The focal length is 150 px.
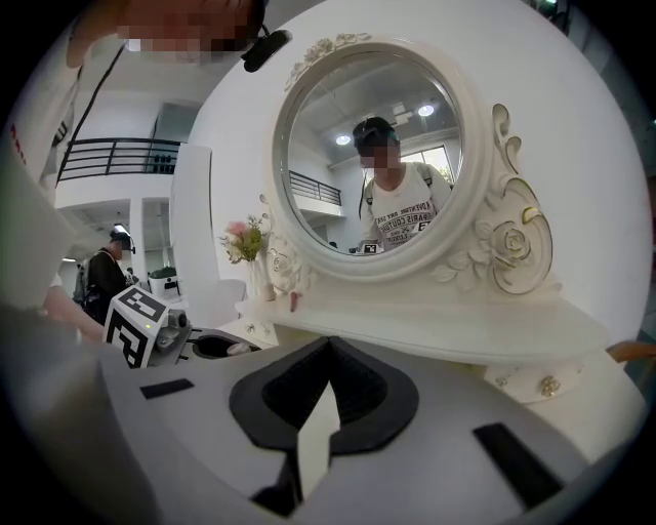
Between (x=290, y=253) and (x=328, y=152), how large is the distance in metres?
0.29

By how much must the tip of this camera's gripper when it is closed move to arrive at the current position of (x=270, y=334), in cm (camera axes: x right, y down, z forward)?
(-13.9, 13.1, 24.0)

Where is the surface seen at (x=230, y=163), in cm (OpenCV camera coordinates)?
(-53.1, -51.7, 66.6)

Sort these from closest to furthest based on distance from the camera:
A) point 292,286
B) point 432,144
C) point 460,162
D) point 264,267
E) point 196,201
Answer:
1. point 460,162
2. point 432,144
3. point 292,286
4. point 264,267
5. point 196,201

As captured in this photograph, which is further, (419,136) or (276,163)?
(276,163)

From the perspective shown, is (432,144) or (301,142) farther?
(301,142)

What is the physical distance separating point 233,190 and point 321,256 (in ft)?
2.09

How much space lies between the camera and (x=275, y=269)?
44.8 cm

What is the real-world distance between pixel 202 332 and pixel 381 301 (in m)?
0.32

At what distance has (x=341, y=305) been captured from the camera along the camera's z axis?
1.126 feet

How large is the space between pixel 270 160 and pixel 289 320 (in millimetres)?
454

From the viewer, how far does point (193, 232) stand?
2.786 feet

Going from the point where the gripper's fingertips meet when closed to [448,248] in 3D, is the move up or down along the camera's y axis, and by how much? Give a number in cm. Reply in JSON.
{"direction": "up", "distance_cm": 7.1}

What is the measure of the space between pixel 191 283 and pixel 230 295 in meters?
0.32

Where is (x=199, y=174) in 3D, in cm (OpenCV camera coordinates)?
(-96.1, -63.1, 85.9)

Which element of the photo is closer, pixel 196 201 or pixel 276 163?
pixel 276 163

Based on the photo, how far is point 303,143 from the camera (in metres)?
0.39

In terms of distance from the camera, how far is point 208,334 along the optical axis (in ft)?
0.59

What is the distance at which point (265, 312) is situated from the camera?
1.161 feet

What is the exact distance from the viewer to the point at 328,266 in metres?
0.34

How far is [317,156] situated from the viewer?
0.36 meters

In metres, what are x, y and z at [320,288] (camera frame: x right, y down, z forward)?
(-0.022, 0.071, 0.381)

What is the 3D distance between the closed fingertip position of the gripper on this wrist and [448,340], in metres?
0.23

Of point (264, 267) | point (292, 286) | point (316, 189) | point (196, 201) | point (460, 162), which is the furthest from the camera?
point (196, 201)

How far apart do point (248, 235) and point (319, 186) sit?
0.28 meters

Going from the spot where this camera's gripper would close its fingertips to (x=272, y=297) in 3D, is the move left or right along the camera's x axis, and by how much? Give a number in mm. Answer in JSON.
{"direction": "left", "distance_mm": 161}

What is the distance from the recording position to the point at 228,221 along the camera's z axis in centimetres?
73.1
